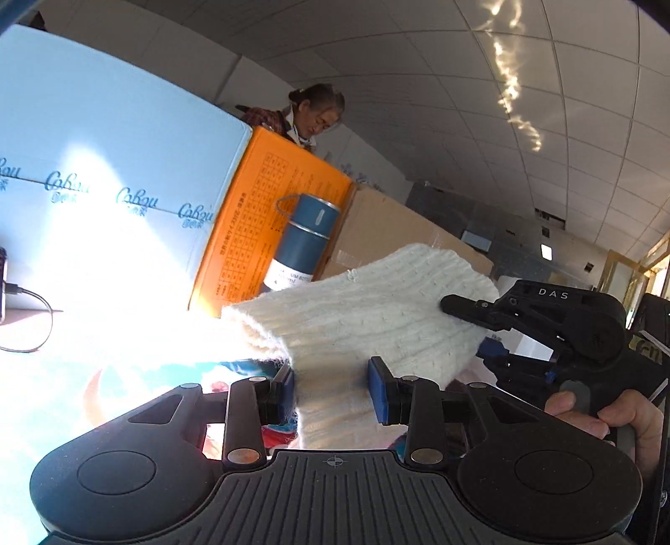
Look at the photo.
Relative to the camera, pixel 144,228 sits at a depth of 12.8 in.
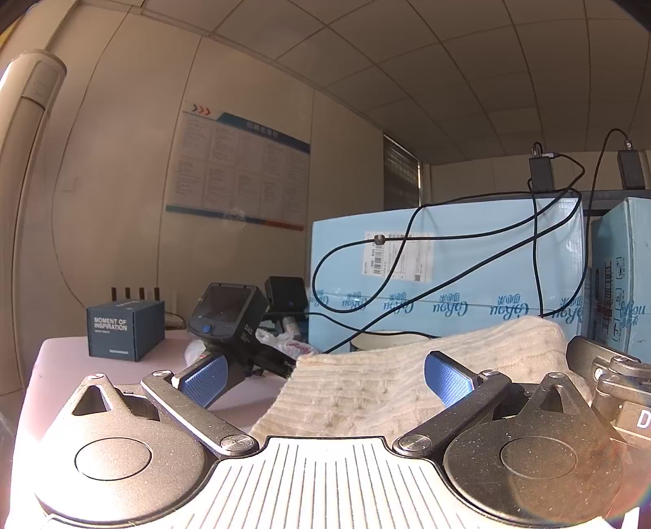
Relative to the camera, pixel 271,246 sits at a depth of 87.7 in.
